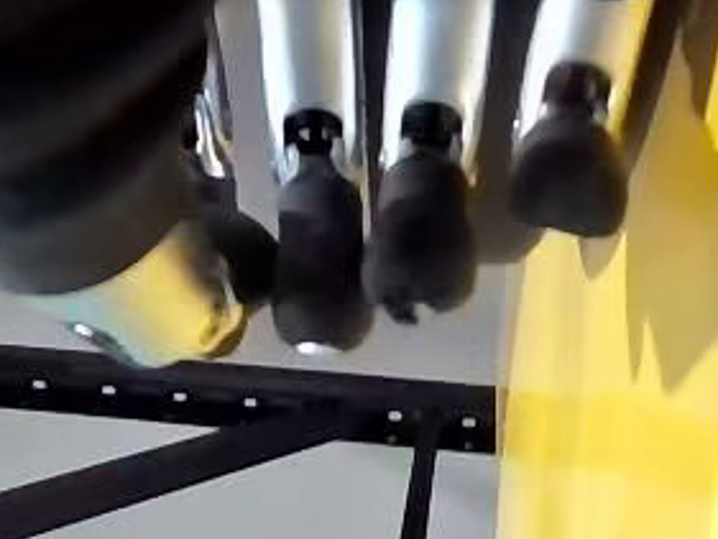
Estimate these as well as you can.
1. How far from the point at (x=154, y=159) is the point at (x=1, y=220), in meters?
Straight line: 0.015m.
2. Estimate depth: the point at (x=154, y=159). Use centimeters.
Looks like 7.5cm.
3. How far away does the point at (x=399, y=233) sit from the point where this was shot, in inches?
3.8in, roughly.
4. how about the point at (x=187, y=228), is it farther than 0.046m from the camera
Yes.
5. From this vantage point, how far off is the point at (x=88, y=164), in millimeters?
About 68mm.
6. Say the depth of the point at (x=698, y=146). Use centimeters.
Somewhere near 10.1cm.
